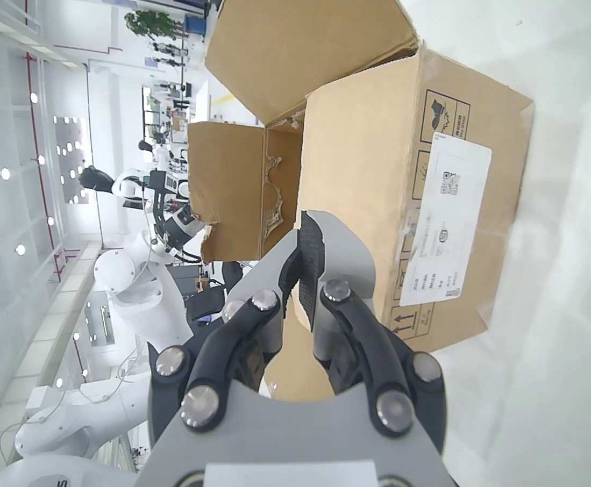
From the lens, the box at (400, 183) is about 163 millimeters away.
The estimated depth of the spot at pixel (360, 45) from the camera is 169 millimeters.
Taking depth into account, the box at (400, 183) and the spot at pixel (360, 45) are 103 millimeters apart.
In the depth comparison of the spot at pixel (481, 292) and the spot at pixel (255, 88), the closer one is the spot at pixel (481, 292).
Looking through the camera, the spot at pixel (553, 359) is about 212 millimeters away.
